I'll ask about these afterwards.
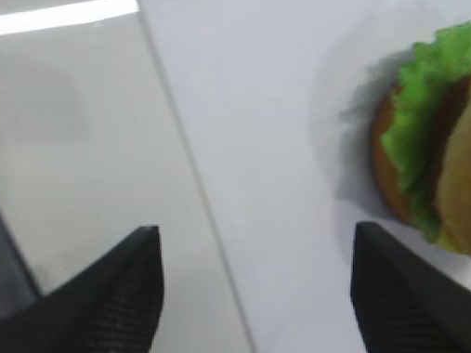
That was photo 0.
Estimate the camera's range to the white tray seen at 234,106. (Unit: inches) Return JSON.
{"result_in": 7.7}
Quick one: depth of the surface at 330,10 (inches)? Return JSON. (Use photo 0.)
{"result_in": 8.2}
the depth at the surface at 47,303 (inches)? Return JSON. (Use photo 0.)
{"result_in": 3.2}
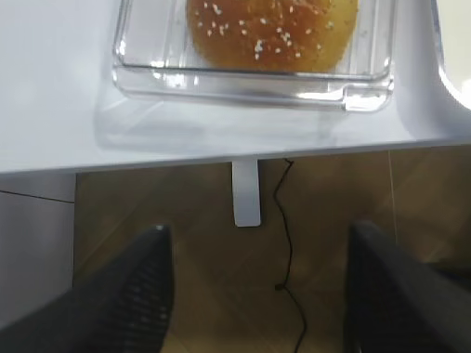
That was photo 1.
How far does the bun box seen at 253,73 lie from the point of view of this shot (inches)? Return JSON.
{"result_in": 8.4}
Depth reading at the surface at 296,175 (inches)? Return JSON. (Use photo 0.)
{"result_in": 8.3}
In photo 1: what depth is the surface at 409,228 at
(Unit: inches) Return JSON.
{"result_in": 40.5}
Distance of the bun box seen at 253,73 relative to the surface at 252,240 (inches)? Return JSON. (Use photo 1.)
{"result_in": 36.0}
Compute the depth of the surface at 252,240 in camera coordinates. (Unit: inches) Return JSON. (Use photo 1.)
{"result_in": 43.5}
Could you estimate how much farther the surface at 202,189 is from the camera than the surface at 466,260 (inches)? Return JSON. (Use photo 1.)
{"result_in": 6.3}
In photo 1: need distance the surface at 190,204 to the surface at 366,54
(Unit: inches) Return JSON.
{"result_in": 36.7}
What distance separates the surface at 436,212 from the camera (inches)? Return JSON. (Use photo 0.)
{"result_in": 7.9}
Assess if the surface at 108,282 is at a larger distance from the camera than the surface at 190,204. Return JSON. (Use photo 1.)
{"result": false}
